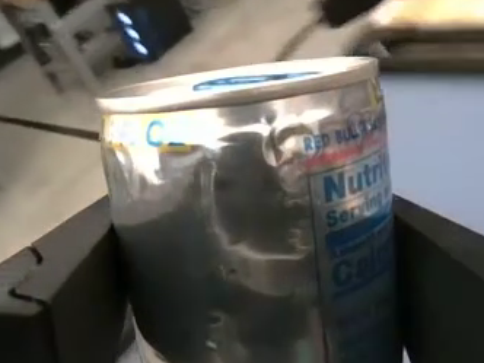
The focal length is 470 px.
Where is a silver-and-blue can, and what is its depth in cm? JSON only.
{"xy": [248, 225], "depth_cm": 7.5}
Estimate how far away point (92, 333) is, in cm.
7.6
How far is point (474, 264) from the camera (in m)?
0.070
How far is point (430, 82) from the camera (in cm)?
52.8
